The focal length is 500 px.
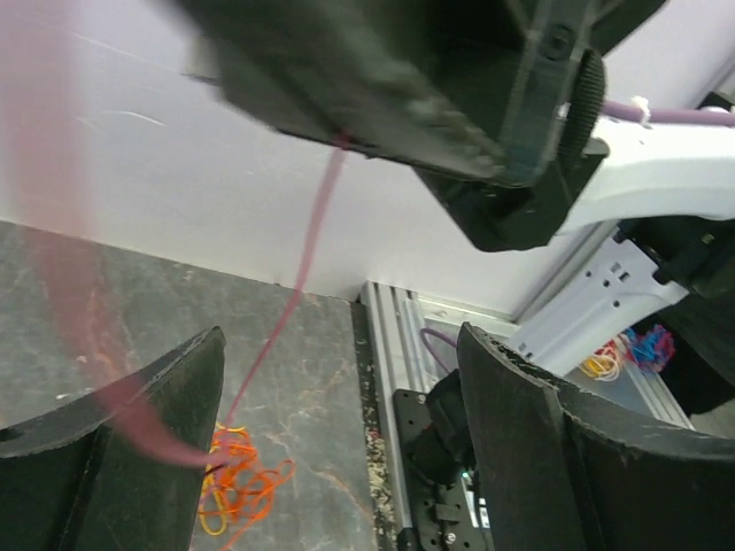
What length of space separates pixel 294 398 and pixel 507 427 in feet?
1.64

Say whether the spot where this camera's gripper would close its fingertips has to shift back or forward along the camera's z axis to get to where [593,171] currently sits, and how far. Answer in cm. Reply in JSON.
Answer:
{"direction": "forward", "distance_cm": 8.4}

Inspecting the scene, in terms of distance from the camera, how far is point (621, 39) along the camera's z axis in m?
0.20

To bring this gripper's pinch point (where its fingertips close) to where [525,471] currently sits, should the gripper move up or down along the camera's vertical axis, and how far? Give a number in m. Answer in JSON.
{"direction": "down", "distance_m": 0.018}

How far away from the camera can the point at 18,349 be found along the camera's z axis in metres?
0.48

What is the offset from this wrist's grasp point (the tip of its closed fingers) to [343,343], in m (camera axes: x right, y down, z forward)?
(-0.025, 0.074, 0.531)

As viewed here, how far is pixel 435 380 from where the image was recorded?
69.4cm

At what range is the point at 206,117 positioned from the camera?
59.3cm

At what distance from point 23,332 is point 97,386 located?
0.328 feet

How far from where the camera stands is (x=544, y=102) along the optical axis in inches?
3.57

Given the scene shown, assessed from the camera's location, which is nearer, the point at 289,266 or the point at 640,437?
the point at 640,437

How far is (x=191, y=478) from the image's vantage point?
0.374 ft

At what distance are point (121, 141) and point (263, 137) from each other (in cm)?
17.6

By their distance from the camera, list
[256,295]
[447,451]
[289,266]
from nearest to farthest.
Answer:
[447,451]
[256,295]
[289,266]

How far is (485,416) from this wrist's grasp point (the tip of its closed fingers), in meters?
0.05

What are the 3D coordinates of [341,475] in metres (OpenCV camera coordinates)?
(-0.029, 0.217, 0.533)

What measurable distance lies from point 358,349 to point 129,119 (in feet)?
1.38

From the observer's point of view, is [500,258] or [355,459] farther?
[500,258]

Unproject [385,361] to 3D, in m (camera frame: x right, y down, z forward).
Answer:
(0.024, 0.118, 0.688)

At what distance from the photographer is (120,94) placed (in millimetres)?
563

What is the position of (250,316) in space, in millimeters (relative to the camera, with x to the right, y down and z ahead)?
(-155, 54, 648)

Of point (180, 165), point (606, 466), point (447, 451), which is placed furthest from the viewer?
point (180, 165)

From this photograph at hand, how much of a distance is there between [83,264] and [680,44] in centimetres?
77.4

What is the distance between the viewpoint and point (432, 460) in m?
0.55

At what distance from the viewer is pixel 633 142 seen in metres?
0.27

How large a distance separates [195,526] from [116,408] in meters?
0.42

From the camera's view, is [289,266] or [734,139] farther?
[289,266]
